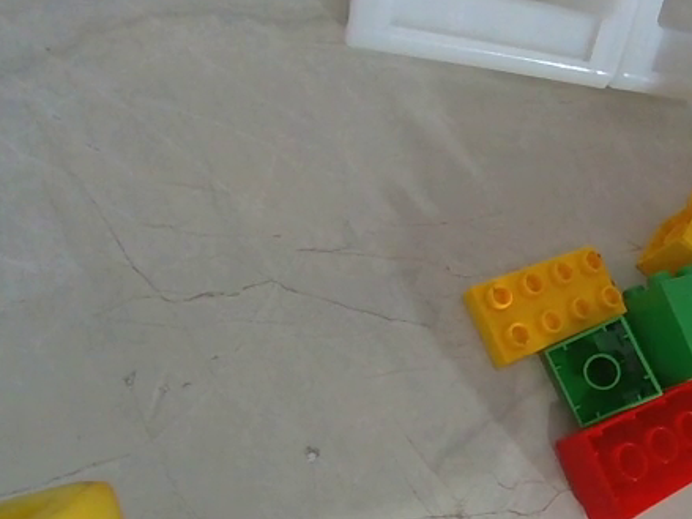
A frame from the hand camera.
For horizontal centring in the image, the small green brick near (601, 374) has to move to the left.
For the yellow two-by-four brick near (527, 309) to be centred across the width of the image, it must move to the left.
